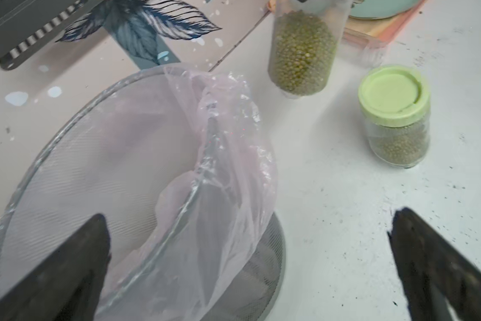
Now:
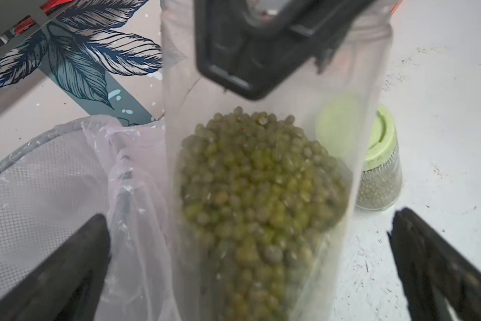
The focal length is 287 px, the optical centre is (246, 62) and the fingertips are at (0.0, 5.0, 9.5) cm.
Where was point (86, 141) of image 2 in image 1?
[167, 83]
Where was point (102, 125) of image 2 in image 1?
[185, 69]
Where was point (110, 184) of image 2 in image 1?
[198, 113]
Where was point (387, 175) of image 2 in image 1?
[416, 135]
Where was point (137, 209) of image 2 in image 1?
[222, 130]
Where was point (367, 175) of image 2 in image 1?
[398, 132]
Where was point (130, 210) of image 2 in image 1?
[218, 130]
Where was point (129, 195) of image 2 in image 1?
[216, 120]
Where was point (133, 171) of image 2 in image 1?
[217, 103]
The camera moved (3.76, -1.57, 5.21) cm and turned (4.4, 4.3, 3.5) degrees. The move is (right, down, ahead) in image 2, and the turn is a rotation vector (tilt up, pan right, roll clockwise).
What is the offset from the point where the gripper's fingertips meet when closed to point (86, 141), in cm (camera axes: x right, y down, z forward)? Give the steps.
Same point in image 1: (167, 83)
Lens distortion: small
Without the rotation = (167, 83) rotated by (-4.4, -4.3, -3.5) degrees = (145, 112)
Shift in x = 145 − 86 = 59 px
Pixels from centre = 145 − 246 = -101 px
Depth = (focal length × move right − pixels from centre × move ahead) ÷ shift = (287 × 3.76 − (-101) × 5.21) ÷ 59 = (1079.12 − (-526.21)) ÷ 59 = 1605.33 ÷ 59 = 27.2 cm
Right of the camera ≈ -15.2 cm
Down from the camera ≈ 7.0 cm
Offset = (right, down, depth) − fingertips = (-15.2, 7.0, 27.2) − (0.0, 5.0, 9.5) = (-15.2, 2.0, 17.7) cm
Between the fingers? no
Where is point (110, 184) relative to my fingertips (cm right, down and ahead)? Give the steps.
Same point in image 1: (198, 113)
Lens distortion: small
Without the rotation = (198, 113) rotated by (-4.4, -4.3, -3.5) degrees = (179, 141)
Shift in x = 179 − 110 = 69 px
Pixels from centre = 179 − 246 = -67 px
Depth = (focal length × move right − pixels from centre × move ahead) ÷ shift = (287 × 3.76 − (-67) × 5.21) ÷ 69 = (1079.12 − (-349.07)) ÷ 69 = 1428.19 ÷ 69 = 20.7 cm
Right of the camera ≈ -9.9 cm
Down from the camera ≈ 8.3 cm
Offset = (right, down, depth) − fingertips = (-9.9, 8.3, 20.7) − (0.0, 5.0, 9.5) = (-9.9, 3.3, 11.2) cm
Between the fingers? no
